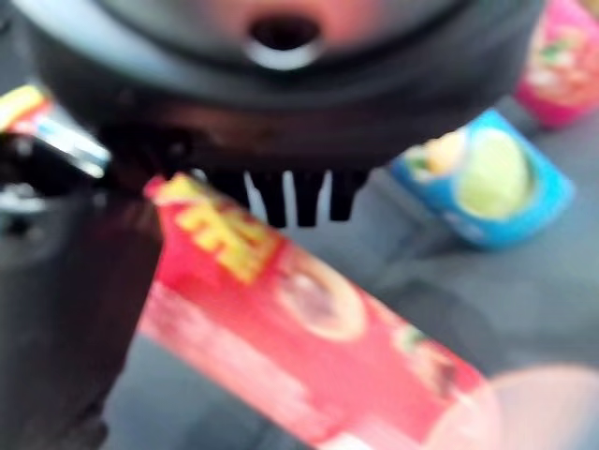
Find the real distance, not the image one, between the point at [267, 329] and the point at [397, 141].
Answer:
~6.9 centimetres
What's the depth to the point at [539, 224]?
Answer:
~16.8 centimetres
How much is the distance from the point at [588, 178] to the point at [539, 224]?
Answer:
~4.8 centimetres
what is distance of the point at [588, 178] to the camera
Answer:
~17.5 centimetres
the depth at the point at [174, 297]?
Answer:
~9.2 centimetres
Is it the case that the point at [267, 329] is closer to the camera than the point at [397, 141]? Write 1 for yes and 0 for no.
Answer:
0
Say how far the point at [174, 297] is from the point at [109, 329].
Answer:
~3.0 centimetres
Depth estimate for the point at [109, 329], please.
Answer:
~6.2 centimetres
